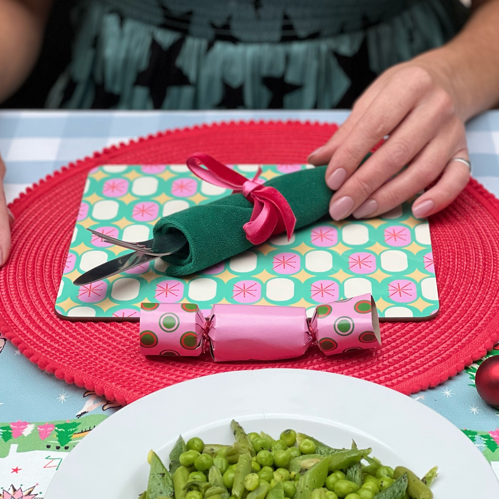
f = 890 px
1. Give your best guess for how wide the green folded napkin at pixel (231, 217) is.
4.3 centimetres
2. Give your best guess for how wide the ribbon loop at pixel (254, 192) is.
5.0 centimetres
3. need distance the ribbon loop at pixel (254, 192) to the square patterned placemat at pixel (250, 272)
6.8 centimetres
